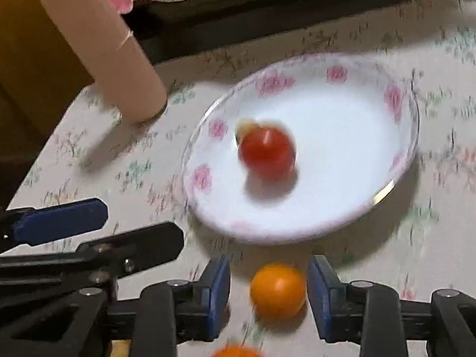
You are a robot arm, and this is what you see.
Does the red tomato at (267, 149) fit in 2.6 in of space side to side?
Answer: yes
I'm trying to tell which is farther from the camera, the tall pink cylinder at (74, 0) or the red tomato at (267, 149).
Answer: the tall pink cylinder
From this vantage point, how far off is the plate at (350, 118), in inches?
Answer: roughly 12.5 in
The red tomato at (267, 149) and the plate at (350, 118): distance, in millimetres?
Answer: roughly 85 mm
